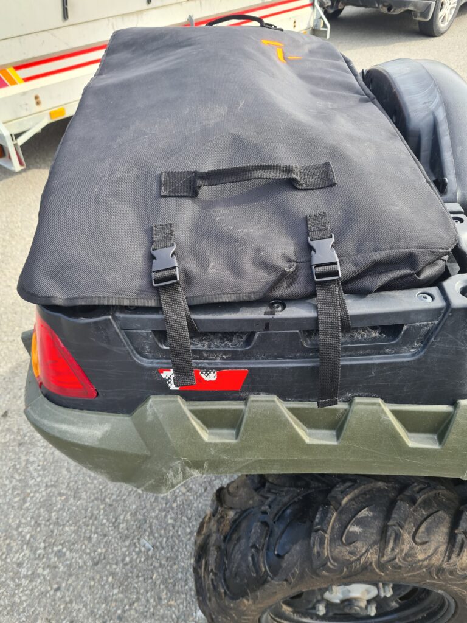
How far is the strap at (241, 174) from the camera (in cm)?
58.8
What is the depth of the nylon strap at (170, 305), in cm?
54.4
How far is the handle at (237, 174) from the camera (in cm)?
58.8
